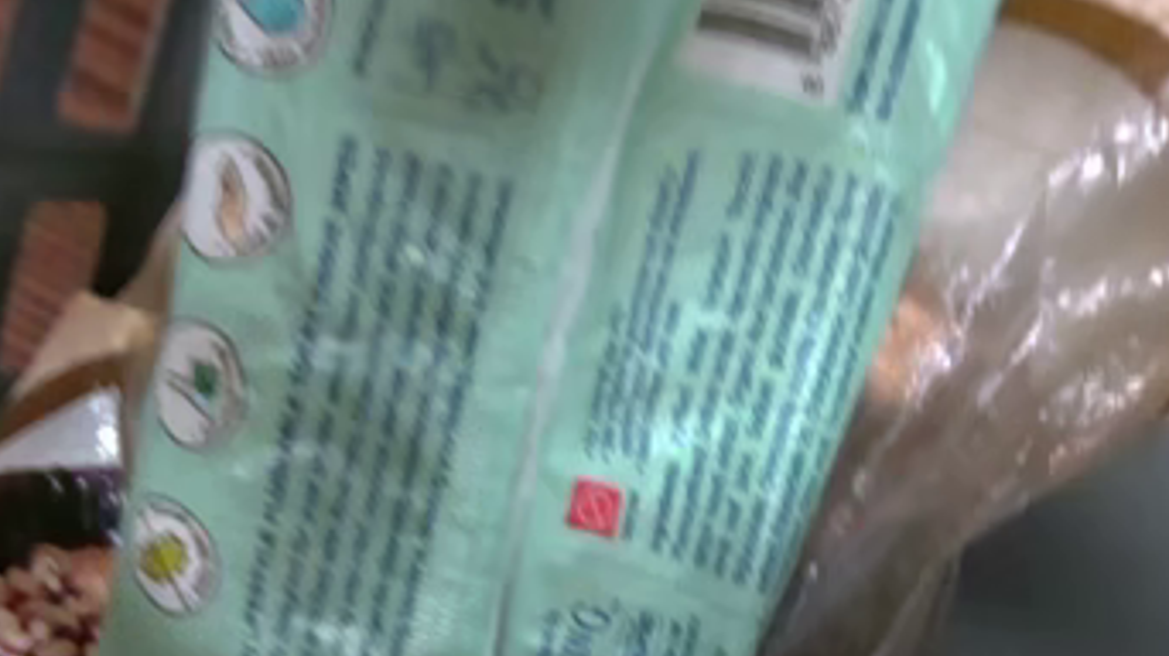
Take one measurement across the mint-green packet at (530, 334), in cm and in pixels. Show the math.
True size ≈ 6.5 cm
Edge pixels: (180, 276), (854, 389)
Size in the image = √((854 − 180)² + (389 − 276)²) = 683 px
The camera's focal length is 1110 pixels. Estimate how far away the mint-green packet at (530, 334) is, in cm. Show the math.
Depth = focal length × true size ÷ size in the image = 1110 × 6.5 ÷ 683 = 10.6 cm
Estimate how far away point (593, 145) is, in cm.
9.8
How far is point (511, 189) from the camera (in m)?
0.100
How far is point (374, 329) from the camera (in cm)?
10.4
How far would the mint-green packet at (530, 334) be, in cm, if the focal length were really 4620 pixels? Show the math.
Depth = focal length × true size ÷ size in the image = 4620 × 6.5 ÷ 683 = 44.0 cm
